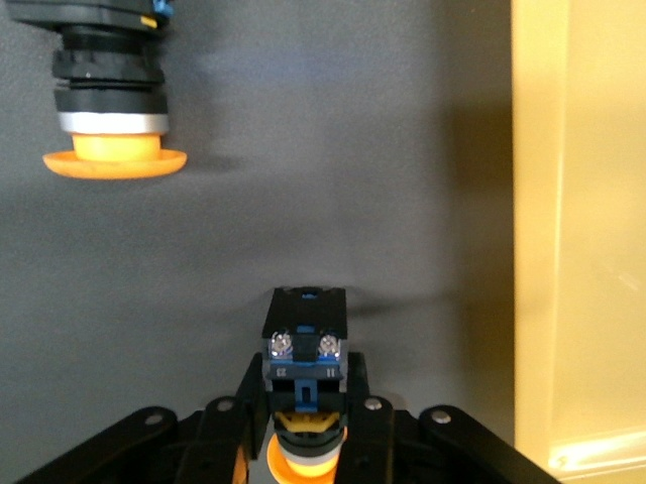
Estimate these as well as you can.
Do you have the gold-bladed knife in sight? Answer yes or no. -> No.
When you look at this photo, can you tell me which of the two, the spot at pixel (x=67, y=101) or the yellow button at (x=305, y=389), is positioned farther away from the camera that took it? -> The yellow button at (x=305, y=389).
For this image, determine the depth of the spot at pixel (x=349, y=359). -> 151 mm.
Give the depth of the spot at pixel (x=348, y=400) relative to the camera. -> 125 mm.
